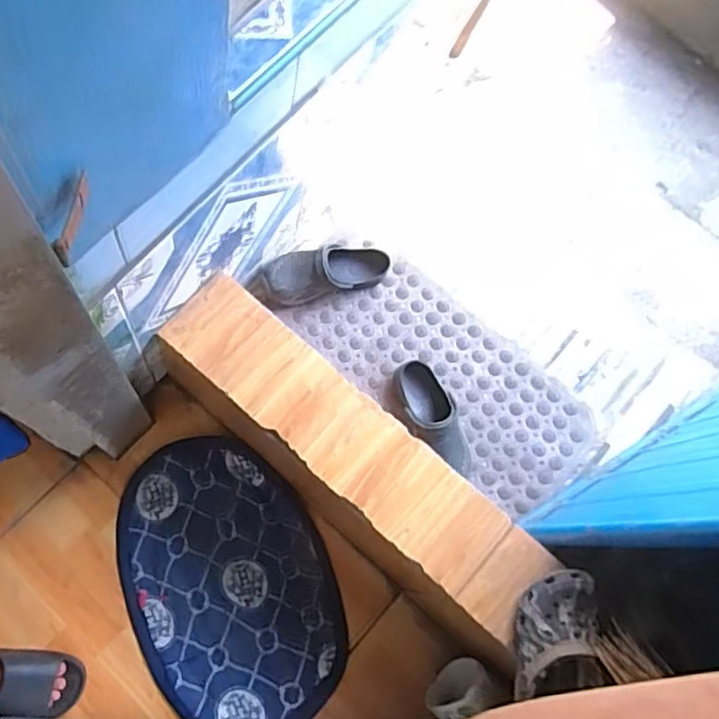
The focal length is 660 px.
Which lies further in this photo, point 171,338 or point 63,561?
point 63,561

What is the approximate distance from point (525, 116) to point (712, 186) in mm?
467

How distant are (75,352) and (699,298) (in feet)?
4.629

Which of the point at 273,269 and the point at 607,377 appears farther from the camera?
the point at 607,377

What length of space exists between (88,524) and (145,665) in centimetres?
28.6

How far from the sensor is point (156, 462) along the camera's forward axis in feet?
4.075

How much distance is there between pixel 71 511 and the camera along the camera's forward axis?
1.200 meters

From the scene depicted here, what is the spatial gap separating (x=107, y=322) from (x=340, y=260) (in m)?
0.644

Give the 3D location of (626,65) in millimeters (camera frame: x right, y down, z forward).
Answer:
(628, -723, 1838)

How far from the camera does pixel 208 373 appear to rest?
3.416 feet

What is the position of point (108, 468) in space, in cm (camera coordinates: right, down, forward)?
(-50.9, 22.2, 123.0)

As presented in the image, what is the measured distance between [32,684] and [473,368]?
1.058 m

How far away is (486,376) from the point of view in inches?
56.88

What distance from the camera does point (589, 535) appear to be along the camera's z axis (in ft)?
3.385

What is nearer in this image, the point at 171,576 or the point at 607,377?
the point at 171,576

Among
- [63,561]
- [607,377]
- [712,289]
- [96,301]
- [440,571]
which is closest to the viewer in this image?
[96,301]

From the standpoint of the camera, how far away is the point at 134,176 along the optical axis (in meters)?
0.673

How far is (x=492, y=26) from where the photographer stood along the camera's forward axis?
173.3 cm

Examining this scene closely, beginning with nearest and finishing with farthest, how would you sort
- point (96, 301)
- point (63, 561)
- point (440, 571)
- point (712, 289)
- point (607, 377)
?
point (96, 301)
point (440, 571)
point (63, 561)
point (607, 377)
point (712, 289)

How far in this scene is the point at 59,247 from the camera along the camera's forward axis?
0.537 m

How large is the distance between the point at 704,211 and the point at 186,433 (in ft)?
4.288

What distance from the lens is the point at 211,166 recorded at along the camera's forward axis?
2.671 ft

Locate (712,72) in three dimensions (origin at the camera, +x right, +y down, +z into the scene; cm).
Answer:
(84.8, -71.2, 190.3)
